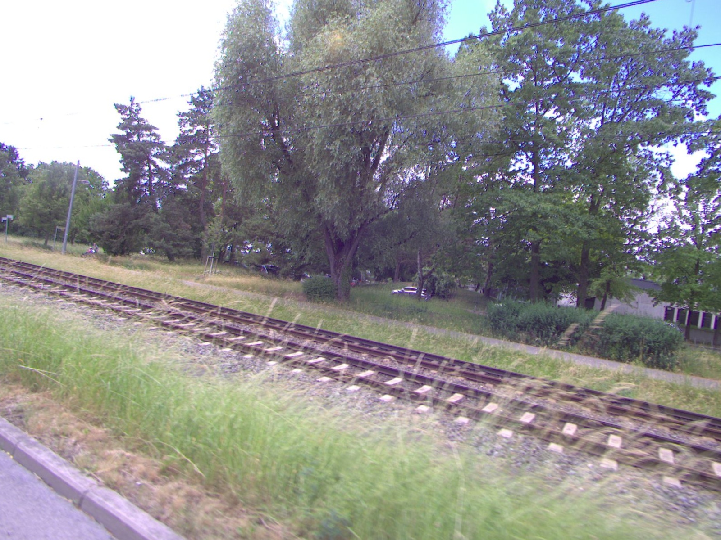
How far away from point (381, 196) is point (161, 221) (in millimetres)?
26820

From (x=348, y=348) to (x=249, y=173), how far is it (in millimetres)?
14793

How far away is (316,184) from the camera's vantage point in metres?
24.7

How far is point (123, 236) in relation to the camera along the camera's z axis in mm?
44429

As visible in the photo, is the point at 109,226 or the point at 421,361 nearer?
the point at 421,361

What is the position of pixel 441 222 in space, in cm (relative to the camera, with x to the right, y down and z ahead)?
(489, -272, 2649)

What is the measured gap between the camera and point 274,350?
34.0 ft

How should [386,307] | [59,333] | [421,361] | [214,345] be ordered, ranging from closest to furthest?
[59,333]
[214,345]
[421,361]
[386,307]

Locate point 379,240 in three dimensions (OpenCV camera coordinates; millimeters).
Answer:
(1071, -1603, 24902)

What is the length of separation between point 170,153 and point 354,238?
28490mm

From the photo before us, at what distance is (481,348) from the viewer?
1553 centimetres

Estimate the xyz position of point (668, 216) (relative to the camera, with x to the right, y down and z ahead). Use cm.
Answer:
(2496, -418, 3478)

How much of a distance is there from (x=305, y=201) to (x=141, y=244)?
24215 mm

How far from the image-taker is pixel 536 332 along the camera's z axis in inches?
735

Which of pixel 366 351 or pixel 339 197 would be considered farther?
pixel 339 197

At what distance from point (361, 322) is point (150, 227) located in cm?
2893

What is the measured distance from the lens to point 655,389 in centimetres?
1244

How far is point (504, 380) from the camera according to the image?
10.6 meters

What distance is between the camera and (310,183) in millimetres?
25554

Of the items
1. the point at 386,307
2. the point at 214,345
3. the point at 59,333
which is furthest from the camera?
the point at 386,307

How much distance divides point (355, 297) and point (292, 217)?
246 inches

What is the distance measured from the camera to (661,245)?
27.1 metres

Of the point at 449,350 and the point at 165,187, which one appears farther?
the point at 165,187
